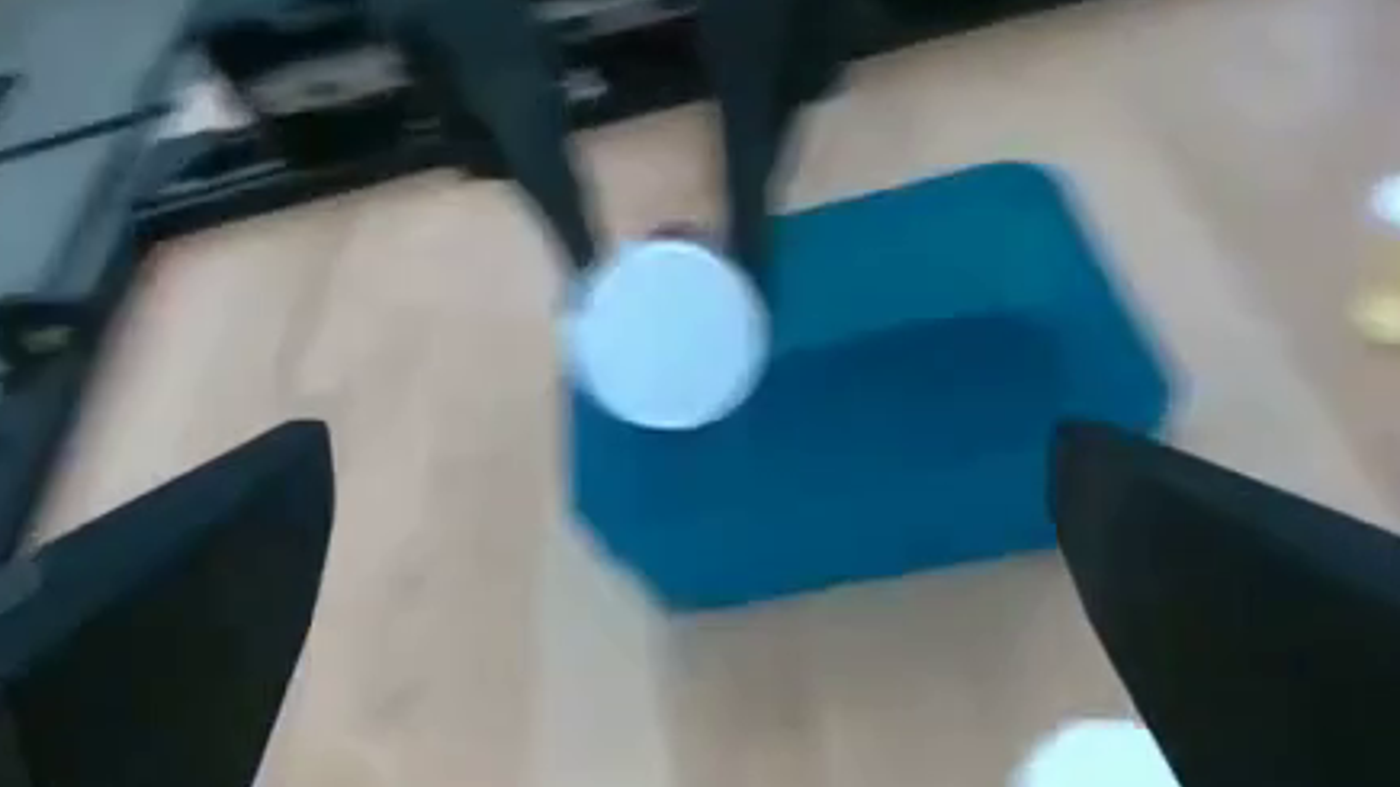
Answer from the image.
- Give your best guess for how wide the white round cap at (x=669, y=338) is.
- Approximately 2.7 cm.
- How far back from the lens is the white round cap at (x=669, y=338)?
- Approximately 14.3 cm.
